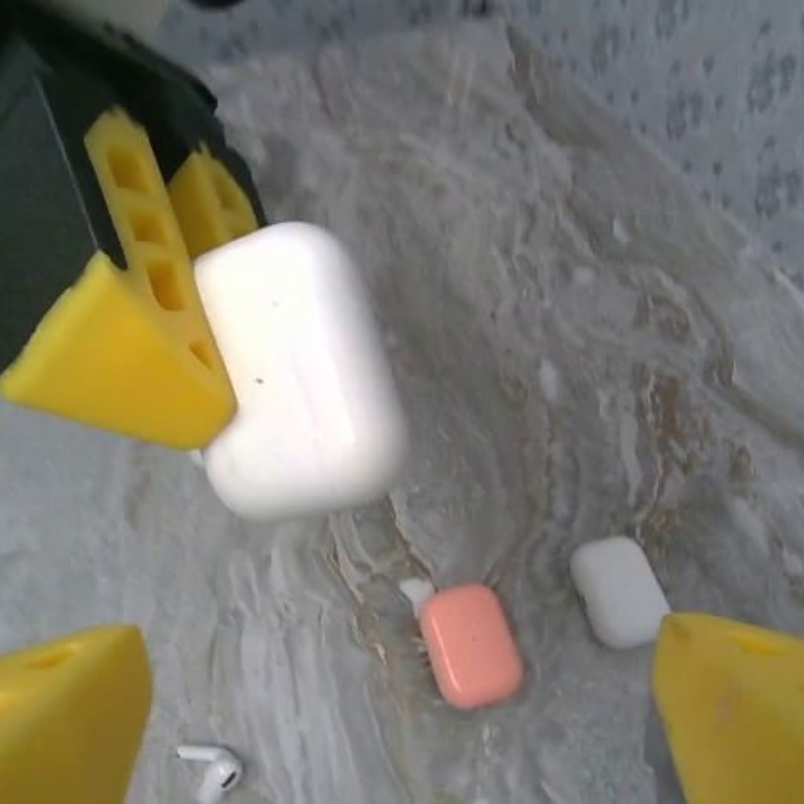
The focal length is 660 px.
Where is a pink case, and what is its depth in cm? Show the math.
Location: (476, 657)
Opposite edges: (451, 588), (489, 702)
Span in the image = √((489 - 451)² + (702 - 588)²) = 120 px
Actual span ≈ 5.8 cm
Distance from the camera = focal length · actual span / span in the image = 660 · 5.8 / 120 = 31.9 cm
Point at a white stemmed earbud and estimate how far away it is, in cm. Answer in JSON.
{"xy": [221, 778], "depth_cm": 29.6}
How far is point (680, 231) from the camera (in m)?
0.557
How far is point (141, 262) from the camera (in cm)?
11.8
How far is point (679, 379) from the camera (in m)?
0.468
